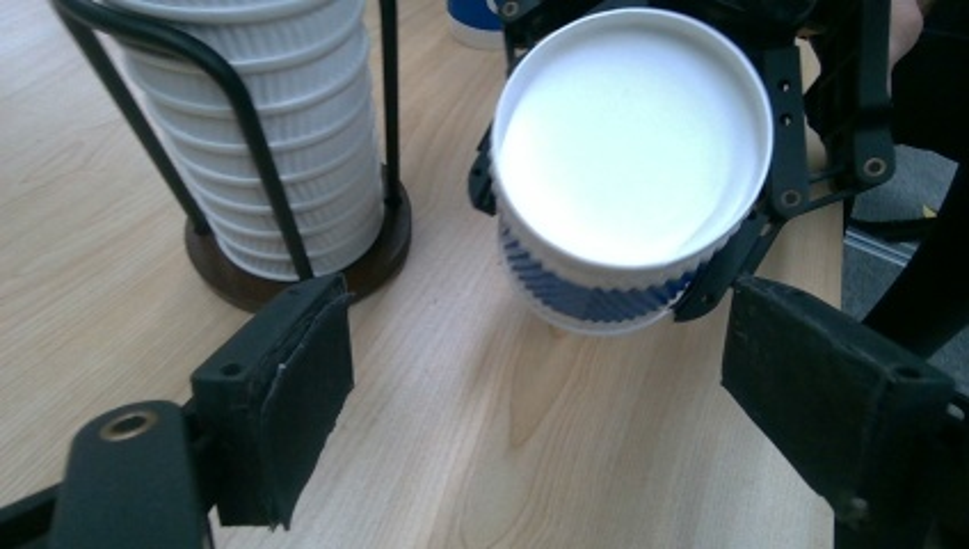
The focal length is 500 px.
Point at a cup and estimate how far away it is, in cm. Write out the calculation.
Pixel: (634, 126)
Edges: (494, 171), (766, 171)
Apparent size = 766 - 494 = 272 px
Real size ≈ 5.5 cm
Distance = focal length · real size / apparent size = 500 · 5.5 / 272 = 10.1 cm
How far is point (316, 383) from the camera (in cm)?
8.0
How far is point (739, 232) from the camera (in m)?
0.145
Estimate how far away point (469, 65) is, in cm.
35.8
